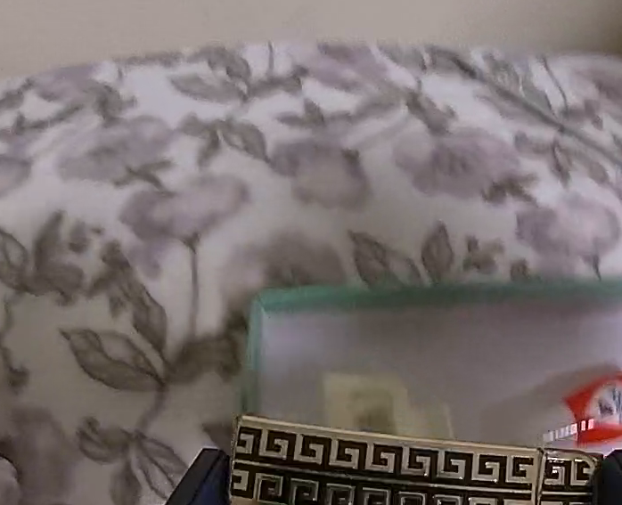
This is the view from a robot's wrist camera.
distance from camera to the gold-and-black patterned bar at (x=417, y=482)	10.3 centimeters
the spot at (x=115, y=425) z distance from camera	22.3 centimeters
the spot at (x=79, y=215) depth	29.3 centimeters
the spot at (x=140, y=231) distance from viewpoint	28.5 centimeters
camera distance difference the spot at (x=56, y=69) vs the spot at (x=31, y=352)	14.0 centimeters
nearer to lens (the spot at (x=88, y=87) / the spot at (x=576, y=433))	the spot at (x=576, y=433)
